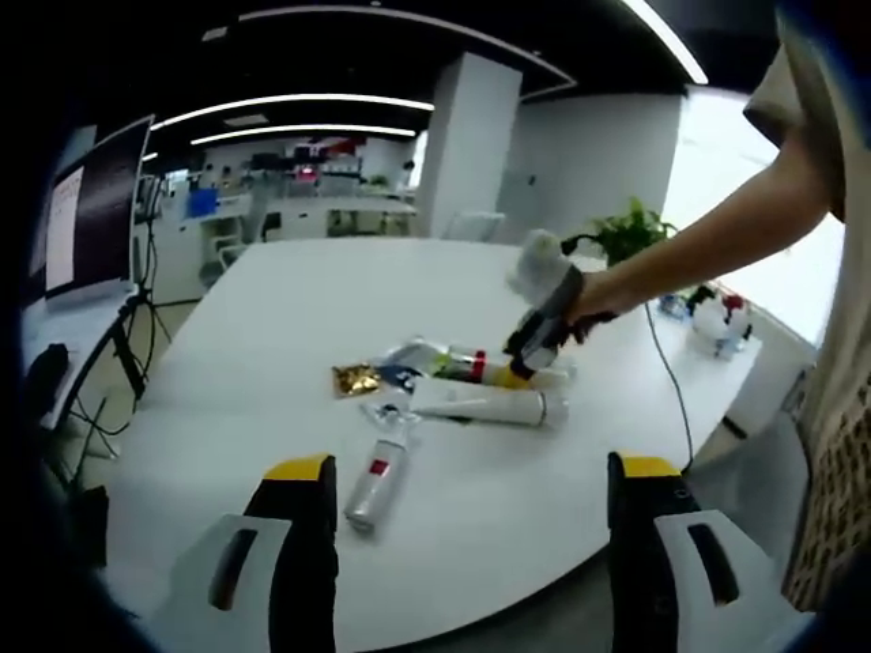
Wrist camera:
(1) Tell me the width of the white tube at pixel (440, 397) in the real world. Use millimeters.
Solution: 42 millimeters
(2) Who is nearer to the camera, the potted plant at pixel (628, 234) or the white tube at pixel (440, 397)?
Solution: the white tube
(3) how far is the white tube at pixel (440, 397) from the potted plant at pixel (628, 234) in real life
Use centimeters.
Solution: 97.9 centimeters
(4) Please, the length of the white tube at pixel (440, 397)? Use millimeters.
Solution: 188 millimeters
